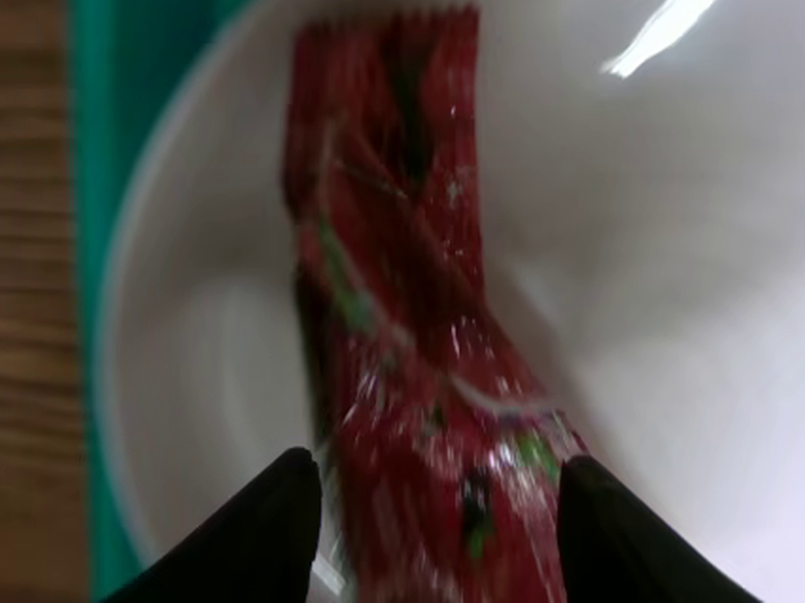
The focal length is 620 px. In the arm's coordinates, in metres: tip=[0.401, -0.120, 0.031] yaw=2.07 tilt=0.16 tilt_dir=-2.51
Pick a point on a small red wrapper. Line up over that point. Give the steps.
Small red wrapper: at (450, 439)
Spot straight below the gripper: (437, 445)
Offset right in the picture ≈ 0.002 m
Offset up in the picture ≈ 0.000 m
Picture right, in the arm's axes = (cos(yaw), sin(yaw)) = (cos(2.07), sin(2.07)) = (-0.479, 0.878)
Picture up, in the arm's axes = (-sin(yaw), cos(yaw)) = (-0.878, -0.479)
Move = offset right * picture right + offset up * picture up = 0.002 * (-0.479, 0.878) + 0.000 * (-0.878, -0.479) = (-0.001, 0.002) m
Goal = tip + move = (0.401, -0.120) + (-0.001, 0.002) = (0.400, -0.118) m
Distance to move = sqrt((-0.001)^2 + 0.002^2) = 0.002 m
Lined up to begin with (within 0.02 m)? 0.002 < 0.02, so yes
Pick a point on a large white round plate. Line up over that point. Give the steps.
Large white round plate: at (762, 127)
Spot straight below the gripper: (437, 445)
Offset right in the picture ≈ 0.055 m
Offset up in the picture ≈ 0.052 m
Picture right, in the arm's axes = (cos(yaw), sin(yaw)) = (cos(2.07), sin(2.07)) = (-0.479, 0.878)
Picture up, in the arm's axes = (-sin(yaw), cos(yaw)) = (-0.878, -0.479)
Move = offset right * picture right + offset up * picture up = 0.055 * (-0.479, 0.878) + 0.052 * (-0.878, -0.479) = (-0.072, 0.023) m
Goal = tip + move = (0.401, -0.120) + (-0.072, 0.023) = (0.329, -0.097) m
Distance to move = sqrt((-0.072)^2 + 0.023^2) = 0.076 m
Lined up to begin with (within 0.02 m)? 0.076 >= 0.02, so no
